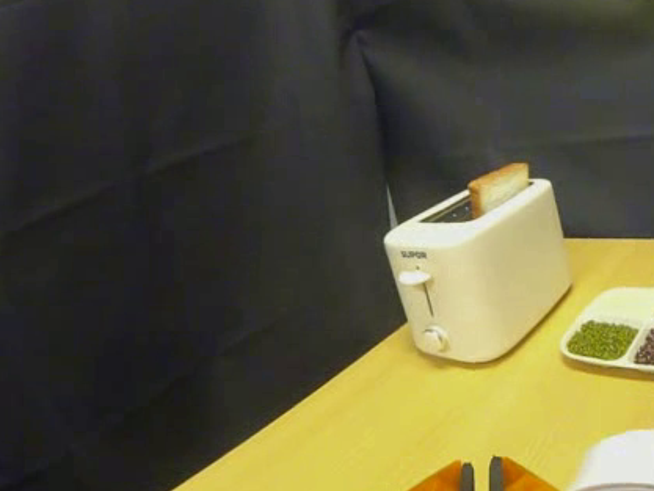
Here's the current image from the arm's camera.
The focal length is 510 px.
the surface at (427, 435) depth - 16.1 in.
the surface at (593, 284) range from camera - 22.5 in.
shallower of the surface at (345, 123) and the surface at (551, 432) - The surface at (551, 432).
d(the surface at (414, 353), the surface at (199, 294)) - 15.4 in.
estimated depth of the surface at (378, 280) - 38.7 in.
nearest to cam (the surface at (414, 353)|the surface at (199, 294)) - The surface at (414, 353).
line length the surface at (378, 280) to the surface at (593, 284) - 18.5 in.
